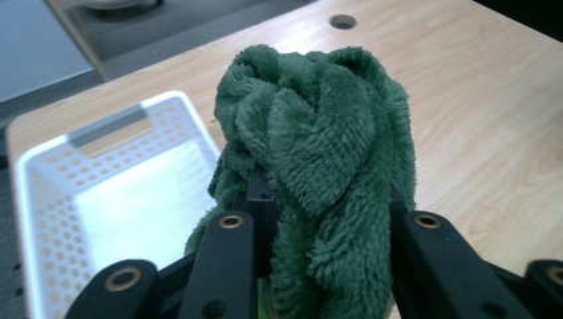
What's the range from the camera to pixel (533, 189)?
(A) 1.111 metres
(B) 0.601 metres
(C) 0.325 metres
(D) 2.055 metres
(C) 0.325 metres
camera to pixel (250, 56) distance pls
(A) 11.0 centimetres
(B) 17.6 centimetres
(A) 11.0 centimetres
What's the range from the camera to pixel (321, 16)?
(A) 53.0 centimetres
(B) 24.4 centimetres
(A) 53.0 centimetres
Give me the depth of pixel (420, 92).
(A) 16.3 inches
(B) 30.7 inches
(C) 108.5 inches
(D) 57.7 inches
(A) 16.3 inches
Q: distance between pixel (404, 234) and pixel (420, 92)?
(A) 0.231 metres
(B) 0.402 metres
(B) 0.402 metres
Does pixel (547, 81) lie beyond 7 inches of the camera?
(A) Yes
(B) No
(A) Yes
